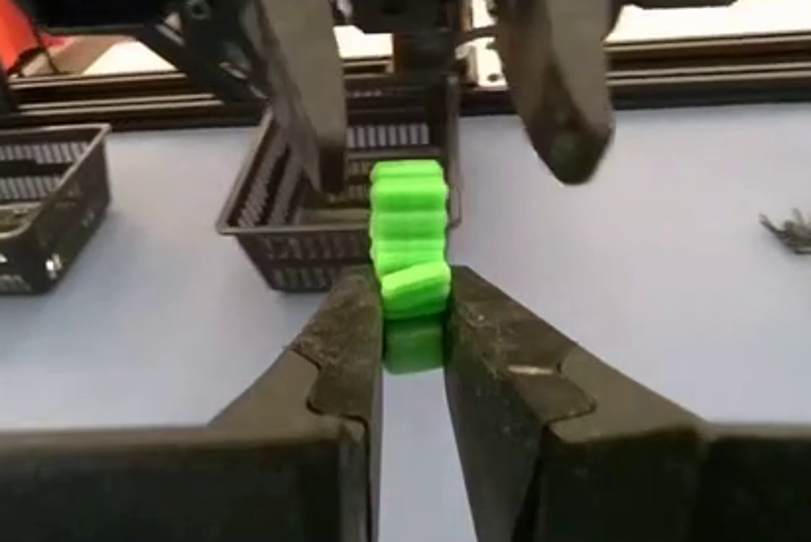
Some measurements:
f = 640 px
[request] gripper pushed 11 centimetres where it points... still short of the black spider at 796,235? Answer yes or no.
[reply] yes
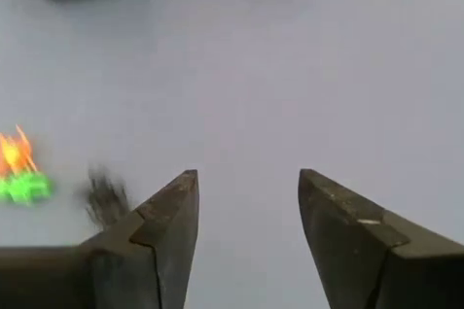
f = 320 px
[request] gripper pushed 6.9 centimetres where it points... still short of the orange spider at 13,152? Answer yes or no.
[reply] yes
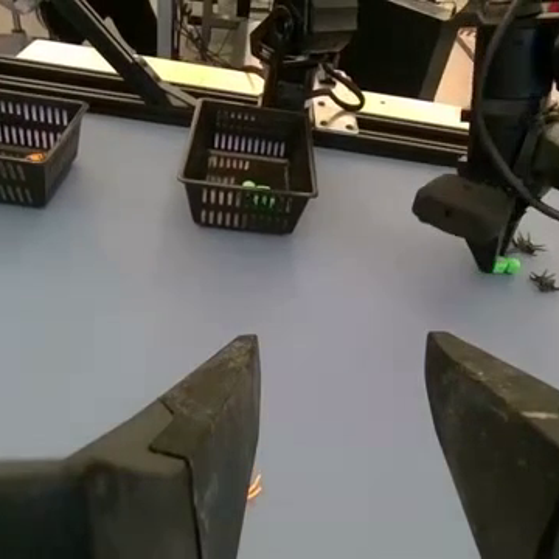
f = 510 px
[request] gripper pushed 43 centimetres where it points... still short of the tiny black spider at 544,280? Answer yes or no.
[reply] no
